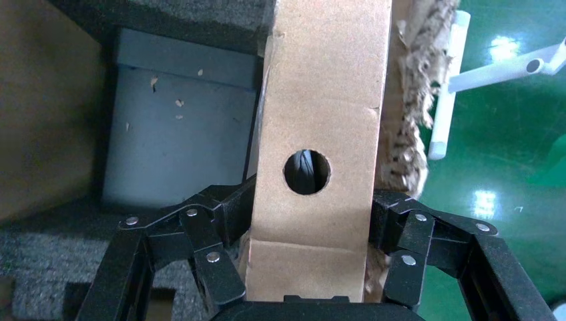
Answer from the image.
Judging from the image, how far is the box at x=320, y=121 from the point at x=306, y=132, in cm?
approximately 0.7 cm
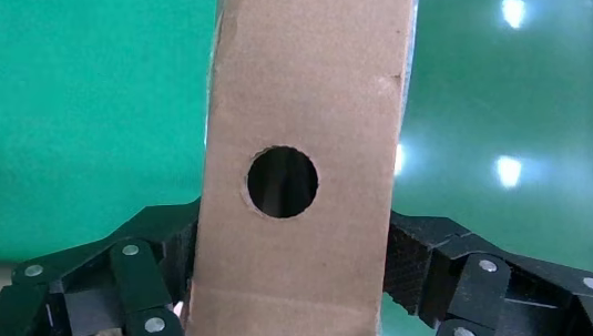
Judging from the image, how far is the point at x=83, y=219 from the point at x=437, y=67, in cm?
approximately 58.9 cm
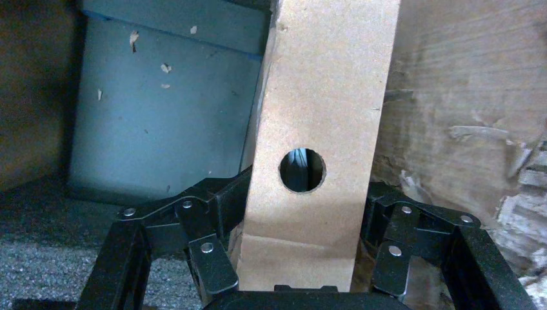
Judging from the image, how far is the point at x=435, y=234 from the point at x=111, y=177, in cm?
approximately 28.0 cm
